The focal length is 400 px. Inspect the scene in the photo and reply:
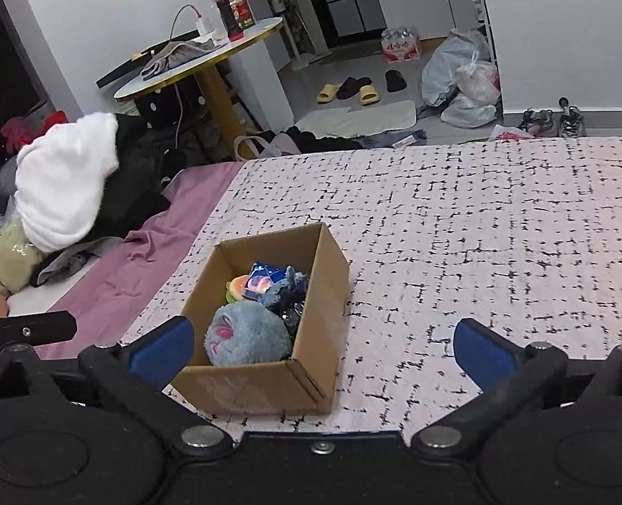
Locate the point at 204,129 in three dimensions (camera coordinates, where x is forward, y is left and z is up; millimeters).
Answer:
(1577, 441, 500)

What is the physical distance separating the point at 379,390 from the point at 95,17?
1.918 meters

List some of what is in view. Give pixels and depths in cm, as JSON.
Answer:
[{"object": "black-and-white bedspread", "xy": [527, 245], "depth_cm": 45.9}]

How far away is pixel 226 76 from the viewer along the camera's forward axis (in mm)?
1774

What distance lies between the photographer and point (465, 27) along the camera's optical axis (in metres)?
2.236

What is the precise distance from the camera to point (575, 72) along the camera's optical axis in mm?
1188

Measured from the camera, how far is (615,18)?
3.136 feet

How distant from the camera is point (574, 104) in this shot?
1.275 m

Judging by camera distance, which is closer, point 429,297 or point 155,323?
point 429,297

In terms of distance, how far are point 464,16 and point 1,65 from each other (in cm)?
326.2

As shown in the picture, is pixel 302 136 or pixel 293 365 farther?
pixel 302 136

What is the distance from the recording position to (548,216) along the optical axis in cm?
47.9

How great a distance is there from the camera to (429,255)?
1.678ft

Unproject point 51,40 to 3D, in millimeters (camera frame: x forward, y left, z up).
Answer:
(1317, 1148, 896)

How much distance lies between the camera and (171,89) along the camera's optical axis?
4.700ft

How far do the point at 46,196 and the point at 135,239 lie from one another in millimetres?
263

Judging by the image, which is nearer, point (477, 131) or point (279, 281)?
point (279, 281)

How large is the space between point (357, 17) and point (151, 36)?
1.968 m
